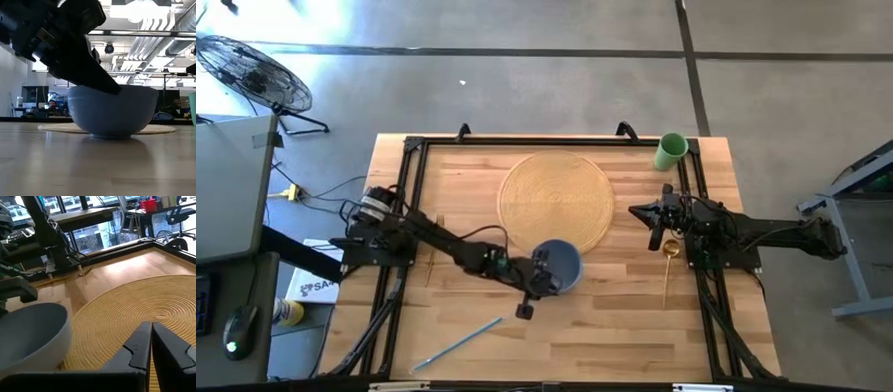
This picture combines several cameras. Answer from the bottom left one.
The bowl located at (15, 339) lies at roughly 342 millimetres from the camera.
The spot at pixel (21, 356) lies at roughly 337 millimetres from the camera.
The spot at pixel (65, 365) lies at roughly 309 millimetres from the camera.
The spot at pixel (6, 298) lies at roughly 332 millimetres from the camera.
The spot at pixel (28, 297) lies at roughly 343 millimetres from the camera.
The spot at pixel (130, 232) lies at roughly 3138 millimetres from the camera.
